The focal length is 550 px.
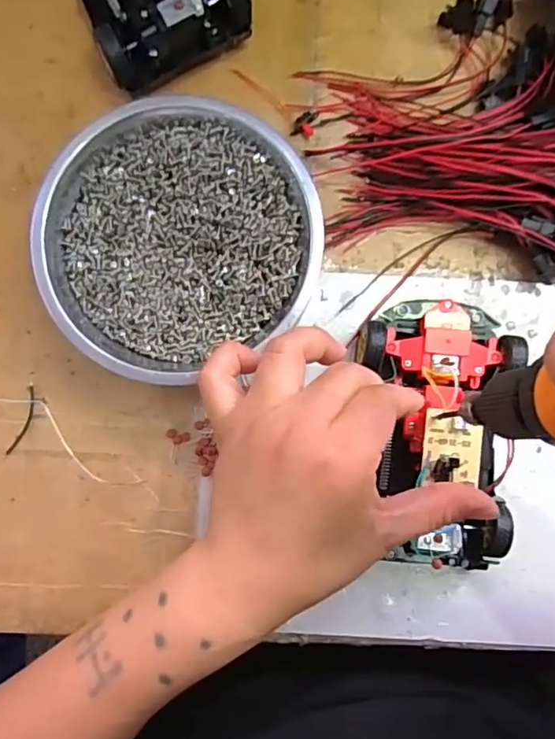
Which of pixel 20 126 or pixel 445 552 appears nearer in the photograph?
pixel 445 552

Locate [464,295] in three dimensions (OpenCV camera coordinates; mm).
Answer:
(109, -41, 342)

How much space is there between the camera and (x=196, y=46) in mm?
327

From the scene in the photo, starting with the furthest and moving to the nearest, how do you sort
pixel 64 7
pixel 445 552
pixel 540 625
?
pixel 64 7 > pixel 540 625 > pixel 445 552

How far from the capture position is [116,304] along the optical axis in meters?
0.303

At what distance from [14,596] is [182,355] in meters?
0.171

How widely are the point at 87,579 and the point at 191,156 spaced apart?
0.794 ft

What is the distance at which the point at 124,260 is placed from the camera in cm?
30.3

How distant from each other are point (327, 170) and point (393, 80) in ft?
0.215

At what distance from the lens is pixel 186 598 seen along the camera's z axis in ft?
0.762

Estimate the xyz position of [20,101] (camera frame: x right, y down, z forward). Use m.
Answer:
(-0.153, -0.156, 0.338)

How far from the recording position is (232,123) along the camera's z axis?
0.305m

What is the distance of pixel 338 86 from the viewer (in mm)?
352

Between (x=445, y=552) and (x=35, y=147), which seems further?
(x=35, y=147)

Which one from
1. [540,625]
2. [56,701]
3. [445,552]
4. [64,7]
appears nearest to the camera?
[56,701]

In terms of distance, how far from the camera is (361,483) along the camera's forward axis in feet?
0.710

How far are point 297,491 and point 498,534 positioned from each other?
5.42 inches

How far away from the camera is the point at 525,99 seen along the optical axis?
0.340 metres

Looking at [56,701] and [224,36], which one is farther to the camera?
[224,36]

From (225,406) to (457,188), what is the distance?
18.8cm

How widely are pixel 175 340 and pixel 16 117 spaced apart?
16.8 centimetres

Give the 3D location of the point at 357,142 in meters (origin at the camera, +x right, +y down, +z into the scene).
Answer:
(0.045, -0.130, 0.345)

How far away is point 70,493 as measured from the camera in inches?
12.12
